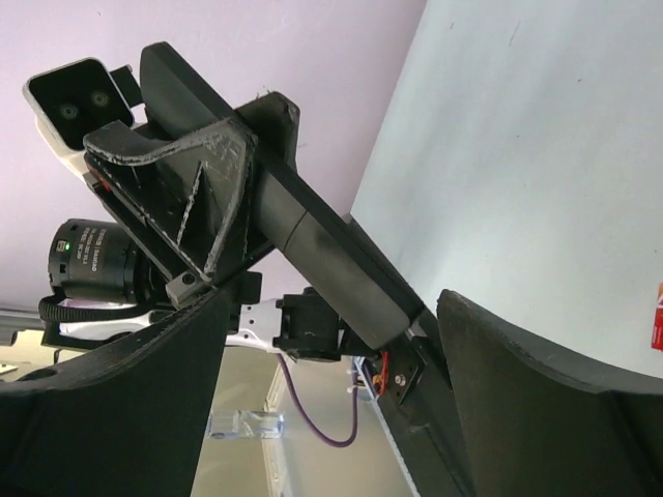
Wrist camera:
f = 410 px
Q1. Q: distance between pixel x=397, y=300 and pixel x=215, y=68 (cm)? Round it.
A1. Somewhere around 62 centimetres.

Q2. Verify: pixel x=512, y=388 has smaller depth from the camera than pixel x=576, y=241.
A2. Yes.

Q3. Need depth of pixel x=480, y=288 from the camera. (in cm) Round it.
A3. Approximately 42 centimetres.

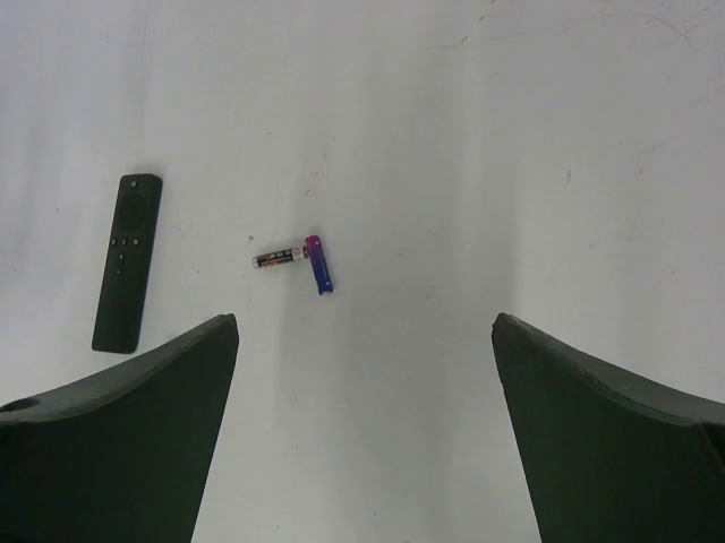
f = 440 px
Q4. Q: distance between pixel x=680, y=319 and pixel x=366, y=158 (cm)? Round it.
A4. Somewhere around 22 centimetres.

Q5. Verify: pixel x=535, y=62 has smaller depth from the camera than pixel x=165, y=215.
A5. Yes.

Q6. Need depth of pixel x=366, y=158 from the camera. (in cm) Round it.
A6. Approximately 32 centimetres.

